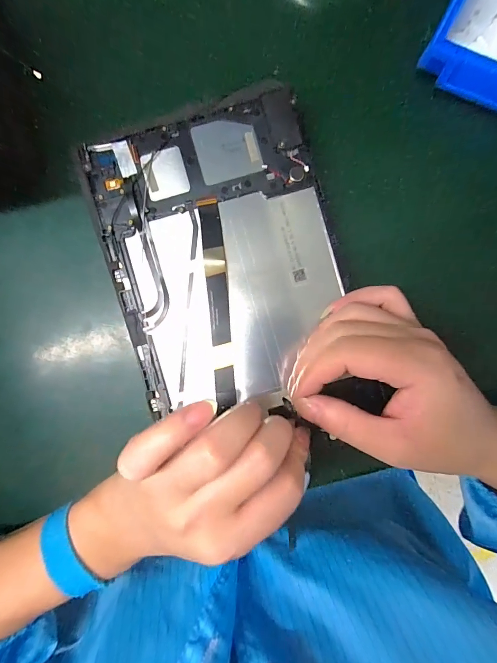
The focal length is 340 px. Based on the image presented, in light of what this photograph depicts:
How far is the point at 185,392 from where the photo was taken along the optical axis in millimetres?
226

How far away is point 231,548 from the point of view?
0.494ft

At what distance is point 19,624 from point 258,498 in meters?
0.19

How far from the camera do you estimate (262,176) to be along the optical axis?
22.7 centimetres

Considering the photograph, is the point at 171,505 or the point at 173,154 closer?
the point at 171,505

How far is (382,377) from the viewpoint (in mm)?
169

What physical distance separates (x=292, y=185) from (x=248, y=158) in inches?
1.35

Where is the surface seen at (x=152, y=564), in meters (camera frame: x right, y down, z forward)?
(-0.068, 0.165, 0.241)

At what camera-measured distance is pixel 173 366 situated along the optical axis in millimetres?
228

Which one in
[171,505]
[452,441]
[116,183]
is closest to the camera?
[171,505]

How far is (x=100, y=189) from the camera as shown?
0.23 m

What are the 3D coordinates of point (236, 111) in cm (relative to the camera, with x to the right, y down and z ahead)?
(-0.8, -14.7, 22.9)

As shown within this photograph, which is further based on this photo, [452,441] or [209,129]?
[209,129]

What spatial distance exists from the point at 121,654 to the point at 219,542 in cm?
10.7

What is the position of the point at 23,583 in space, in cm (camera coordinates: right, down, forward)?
(-14.1, 15.9, 21.5)

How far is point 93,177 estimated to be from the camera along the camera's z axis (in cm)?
22.8

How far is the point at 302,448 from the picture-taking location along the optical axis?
0.611ft

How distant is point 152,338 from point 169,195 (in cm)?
9.5

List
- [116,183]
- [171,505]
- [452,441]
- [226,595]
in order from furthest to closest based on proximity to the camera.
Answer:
[116,183] > [226,595] > [452,441] > [171,505]

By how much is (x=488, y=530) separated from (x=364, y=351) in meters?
0.15

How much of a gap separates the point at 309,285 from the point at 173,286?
0.09m

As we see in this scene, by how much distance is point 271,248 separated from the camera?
228 mm

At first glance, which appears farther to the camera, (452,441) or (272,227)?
(272,227)
